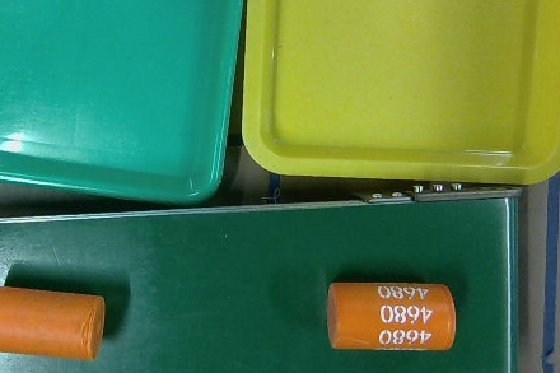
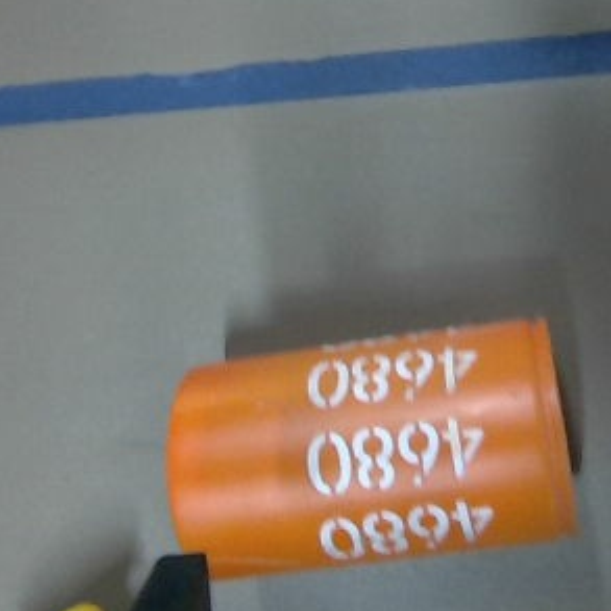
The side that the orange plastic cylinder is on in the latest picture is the right.
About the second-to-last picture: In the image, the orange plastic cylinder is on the right.
